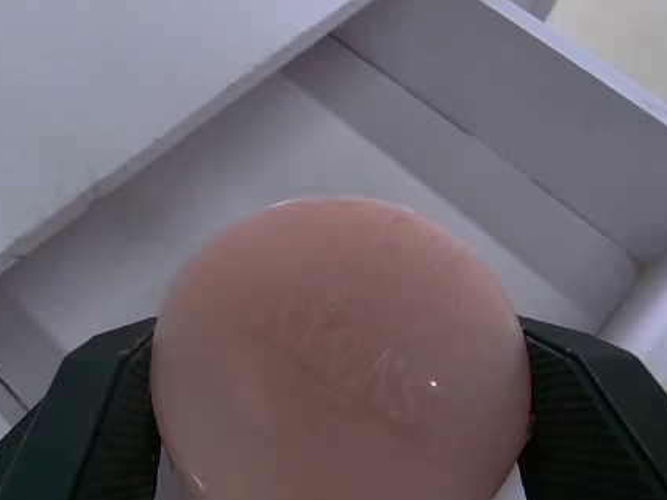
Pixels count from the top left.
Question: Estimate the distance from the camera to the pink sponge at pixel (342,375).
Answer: Its depth is about 0.08 metres.

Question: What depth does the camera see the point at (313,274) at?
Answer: Somewhere near 0.08 metres.

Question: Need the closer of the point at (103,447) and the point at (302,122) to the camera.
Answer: The point at (103,447) sits closer.

